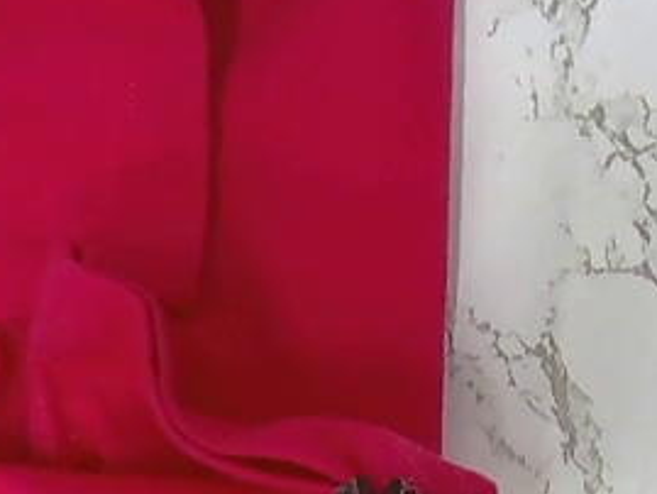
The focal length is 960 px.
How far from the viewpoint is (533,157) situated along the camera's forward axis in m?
0.203

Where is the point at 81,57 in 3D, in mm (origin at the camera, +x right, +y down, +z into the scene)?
(-47, -36, 195)

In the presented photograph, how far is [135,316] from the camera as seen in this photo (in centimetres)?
19.0

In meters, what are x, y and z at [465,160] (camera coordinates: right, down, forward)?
(0.029, -0.018, 0.205)

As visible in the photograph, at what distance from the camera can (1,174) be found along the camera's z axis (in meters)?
0.196

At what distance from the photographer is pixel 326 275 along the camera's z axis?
0.199m

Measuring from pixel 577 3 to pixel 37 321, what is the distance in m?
0.128

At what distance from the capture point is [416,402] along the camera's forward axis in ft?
0.644

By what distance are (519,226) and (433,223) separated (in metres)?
0.019

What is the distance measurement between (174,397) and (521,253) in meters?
0.078

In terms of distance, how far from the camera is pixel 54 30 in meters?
0.196

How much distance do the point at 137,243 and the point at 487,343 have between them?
0.246 ft

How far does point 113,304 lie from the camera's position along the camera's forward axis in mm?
190

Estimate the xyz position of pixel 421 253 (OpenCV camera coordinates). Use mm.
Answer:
(19, 2, 198)

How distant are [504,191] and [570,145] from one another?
0.017m

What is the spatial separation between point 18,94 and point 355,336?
0.081 m

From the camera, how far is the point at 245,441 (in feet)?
0.617

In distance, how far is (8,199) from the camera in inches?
7.74
